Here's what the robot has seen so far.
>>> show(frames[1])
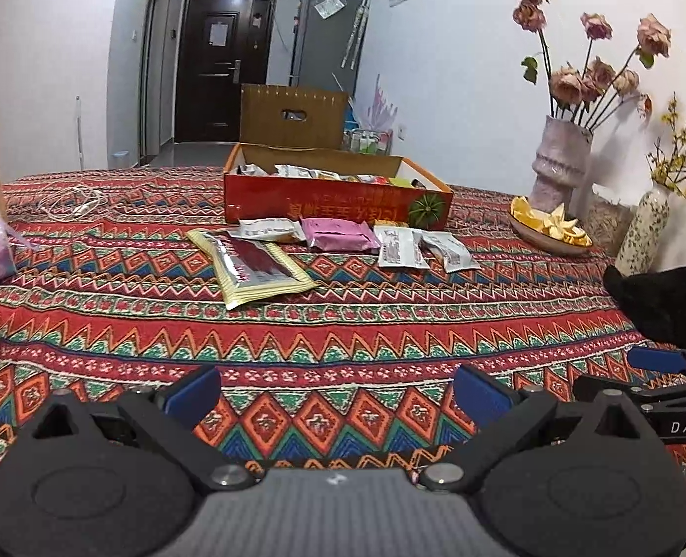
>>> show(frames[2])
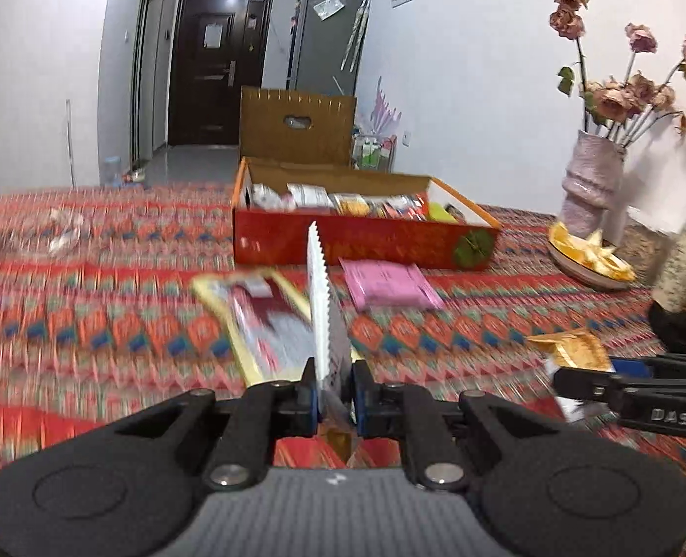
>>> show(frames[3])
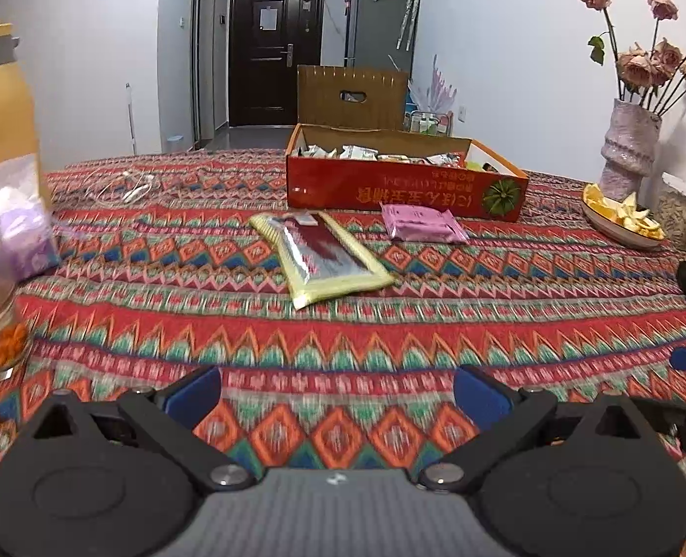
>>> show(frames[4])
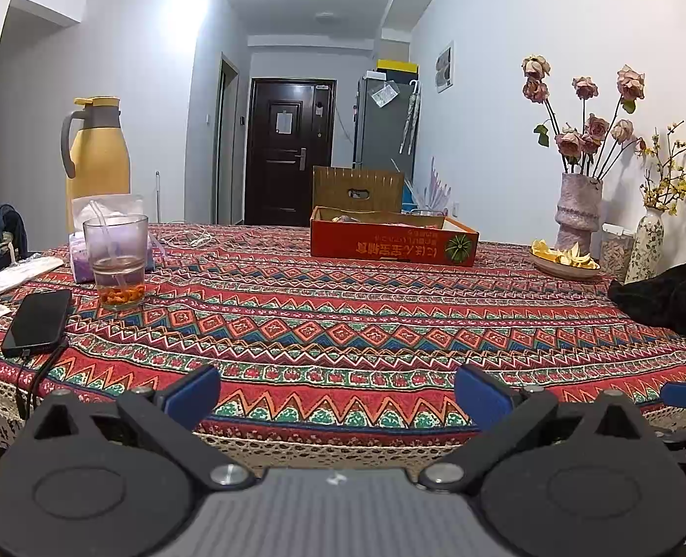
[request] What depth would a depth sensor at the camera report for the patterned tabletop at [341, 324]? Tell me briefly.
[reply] It's 40.8 centimetres away.
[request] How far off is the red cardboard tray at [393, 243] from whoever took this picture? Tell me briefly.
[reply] Its depth is about 68.1 centimetres.
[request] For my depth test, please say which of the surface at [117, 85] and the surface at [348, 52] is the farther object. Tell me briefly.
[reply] the surface at [348, 52]
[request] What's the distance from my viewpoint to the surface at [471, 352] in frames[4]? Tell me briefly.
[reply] It's 36.0 centimetres away.
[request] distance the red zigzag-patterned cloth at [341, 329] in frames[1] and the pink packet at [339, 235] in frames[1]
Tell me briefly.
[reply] Estimated: 15.6 centimetres.
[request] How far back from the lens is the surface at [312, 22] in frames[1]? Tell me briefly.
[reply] Approximately 249.0 centimetres.
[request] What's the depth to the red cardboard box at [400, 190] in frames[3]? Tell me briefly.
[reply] Its depth is about 44.8 centimetres.
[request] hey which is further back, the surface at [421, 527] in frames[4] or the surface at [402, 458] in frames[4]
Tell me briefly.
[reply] The surface at [402, 458] in frames[4] is further away.
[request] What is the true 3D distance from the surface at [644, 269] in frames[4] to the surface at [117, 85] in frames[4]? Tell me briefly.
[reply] Looks like 360.2 centimetres.
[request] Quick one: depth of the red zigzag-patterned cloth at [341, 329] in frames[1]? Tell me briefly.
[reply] Around 31.8 centimetres.
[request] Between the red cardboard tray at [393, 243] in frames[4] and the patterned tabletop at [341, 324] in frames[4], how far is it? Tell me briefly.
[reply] My estimate is 31.2 centimetres.
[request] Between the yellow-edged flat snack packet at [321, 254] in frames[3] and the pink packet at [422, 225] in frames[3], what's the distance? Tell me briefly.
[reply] Approximately 12.8 centimetres.
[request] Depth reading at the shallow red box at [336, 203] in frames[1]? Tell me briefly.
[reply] It's roughly 49.0 centimetres from the lens.
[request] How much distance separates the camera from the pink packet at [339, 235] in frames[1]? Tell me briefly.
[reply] 44.2 centimetres.
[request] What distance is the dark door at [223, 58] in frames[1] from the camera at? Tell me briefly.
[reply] 385.7 centimetres.
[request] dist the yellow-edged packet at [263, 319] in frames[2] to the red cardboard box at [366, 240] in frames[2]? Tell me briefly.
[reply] That's roughly 15.7 centimetres.
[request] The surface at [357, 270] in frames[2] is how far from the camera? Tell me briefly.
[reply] It's about 38.0 centimetres away.
